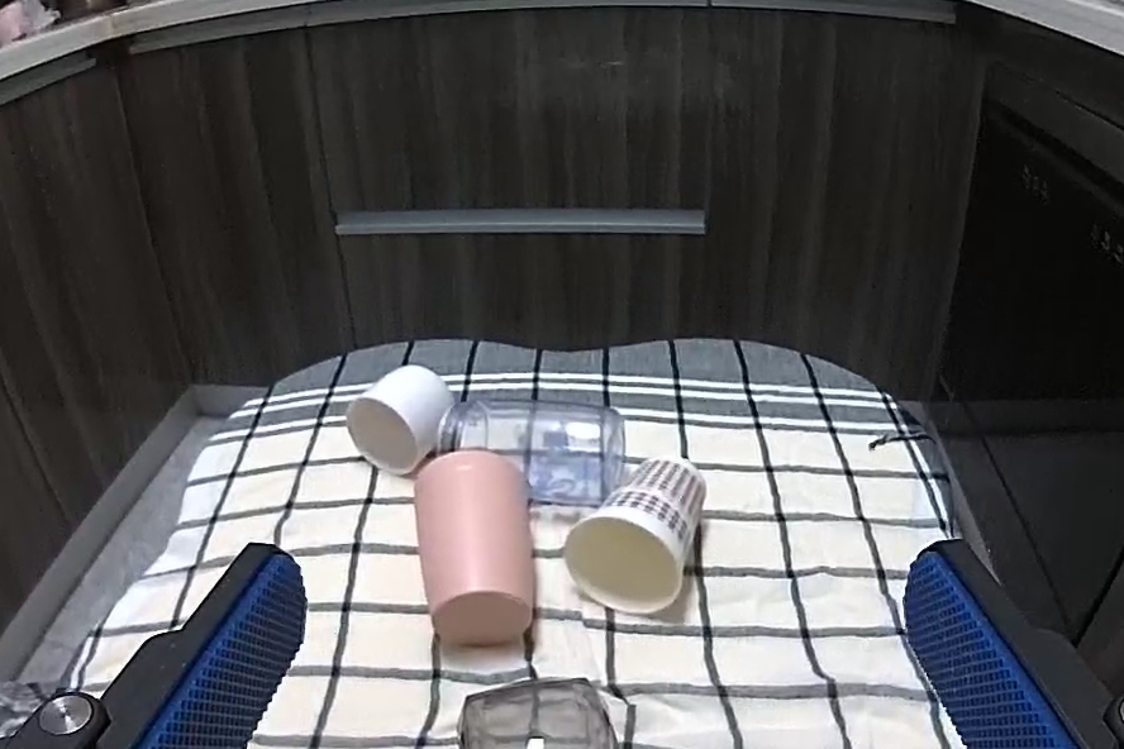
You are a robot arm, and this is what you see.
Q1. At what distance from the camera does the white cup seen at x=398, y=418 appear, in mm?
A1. Roughly 556 mm.

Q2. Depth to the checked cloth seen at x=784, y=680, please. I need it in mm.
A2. That's 410 mm.

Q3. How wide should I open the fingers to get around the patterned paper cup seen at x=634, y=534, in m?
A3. Just about 0.067 m.

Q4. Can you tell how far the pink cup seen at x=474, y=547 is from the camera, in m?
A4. I'd estimate 0.437 m.

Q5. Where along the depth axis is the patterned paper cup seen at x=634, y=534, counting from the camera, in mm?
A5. I'd estimate 443 mm.

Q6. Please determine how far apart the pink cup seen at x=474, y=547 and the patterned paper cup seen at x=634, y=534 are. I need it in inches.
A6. Around 3.7 in, point to point.

